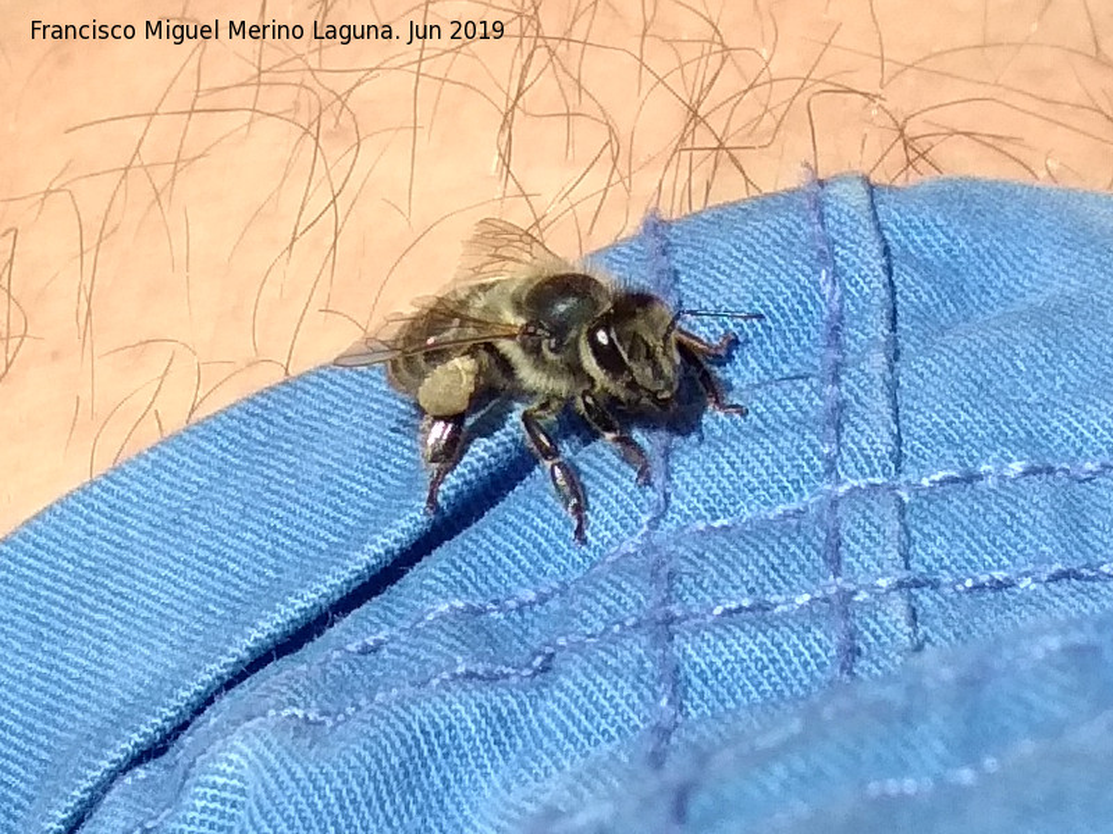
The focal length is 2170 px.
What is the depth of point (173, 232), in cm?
9.9
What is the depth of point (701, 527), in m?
0.071
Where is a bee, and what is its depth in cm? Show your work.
Position in the image: (540, 356)
Edges: (340, 356), (745, 406)
Apparent span = √((745 - 340)² + (406 - 356)²) = 408 px
True span ≈ 1.4 cm
Depth = focal length · true span / apparent span = 2170 · 1.4 / 408 = 7.4 cm
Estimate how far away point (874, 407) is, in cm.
7.2
